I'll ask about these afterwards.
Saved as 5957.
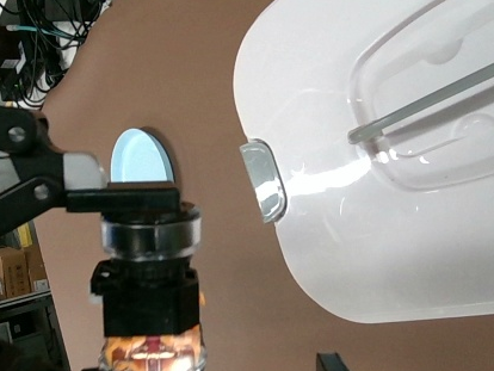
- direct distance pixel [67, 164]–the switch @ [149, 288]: 6.2cm
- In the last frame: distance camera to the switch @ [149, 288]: 19.1cm
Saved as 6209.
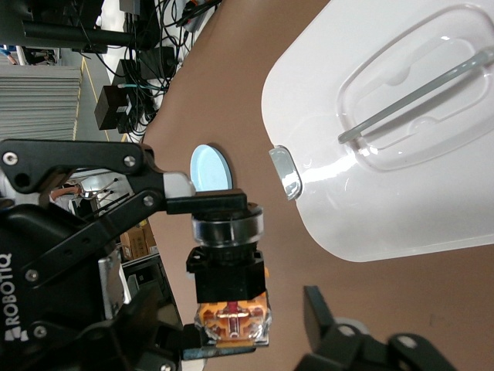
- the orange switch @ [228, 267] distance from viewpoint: 15.7cm
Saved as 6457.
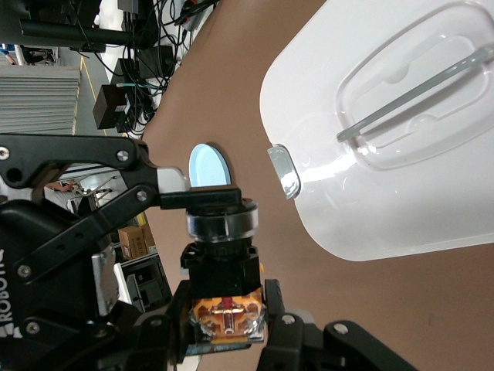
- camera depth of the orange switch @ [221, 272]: 13.5cm
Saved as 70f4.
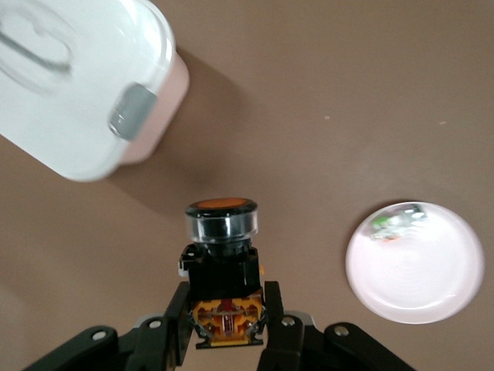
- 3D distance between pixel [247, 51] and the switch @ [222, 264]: 42.9cm
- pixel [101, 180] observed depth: 53.4cm
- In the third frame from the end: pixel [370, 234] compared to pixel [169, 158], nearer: pixel [370, 234]
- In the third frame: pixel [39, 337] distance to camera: 13.5cm
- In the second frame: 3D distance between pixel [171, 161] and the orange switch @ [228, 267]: 87.3cm
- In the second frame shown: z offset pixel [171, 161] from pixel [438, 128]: 75.9cm
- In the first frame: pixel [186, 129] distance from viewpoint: 68.8cm
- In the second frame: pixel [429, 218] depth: 24.6cm
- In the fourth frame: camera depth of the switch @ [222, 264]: 13.7cm
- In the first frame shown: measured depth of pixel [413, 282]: 29.3cm
